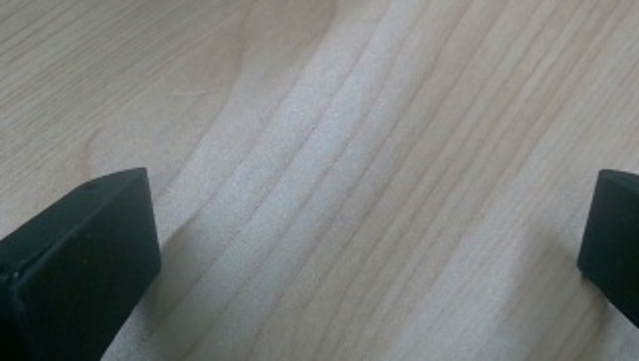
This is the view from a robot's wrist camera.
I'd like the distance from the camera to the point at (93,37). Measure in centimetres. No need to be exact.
16
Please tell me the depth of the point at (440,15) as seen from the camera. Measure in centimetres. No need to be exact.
17
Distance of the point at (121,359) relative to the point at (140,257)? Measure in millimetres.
57
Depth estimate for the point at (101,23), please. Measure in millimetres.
164
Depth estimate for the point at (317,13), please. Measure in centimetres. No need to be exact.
17
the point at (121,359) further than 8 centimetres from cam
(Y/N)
Y
